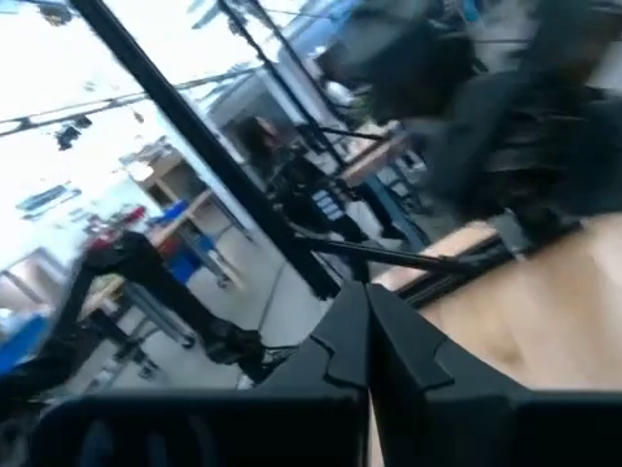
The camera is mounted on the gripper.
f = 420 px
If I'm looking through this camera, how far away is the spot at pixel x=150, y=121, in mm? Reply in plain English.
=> Relative to the camera, the spot at pixel x=150, y=121 sits at a depth of 4855 mm.
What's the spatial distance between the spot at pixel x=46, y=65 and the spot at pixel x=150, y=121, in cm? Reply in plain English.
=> The direct distance between the spot at pixel x=46, y=65 and the spot at pixel x=150, y=121 works out to 125.3 cm.
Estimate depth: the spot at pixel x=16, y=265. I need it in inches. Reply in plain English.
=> In camera coordinates, the spot at pixel x=16, y=265 has a depth of 153.5 in.
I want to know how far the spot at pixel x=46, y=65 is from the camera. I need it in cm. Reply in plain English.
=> The spot at pixel x=46, y=65 has a depth from the camera of 371.0 cm.
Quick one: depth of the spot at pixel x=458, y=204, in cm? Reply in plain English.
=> In this image, the depth of the spot at pixel x=458, y=204 is roughly 19.9 cm.
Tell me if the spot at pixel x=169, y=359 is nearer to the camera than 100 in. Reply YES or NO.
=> NO
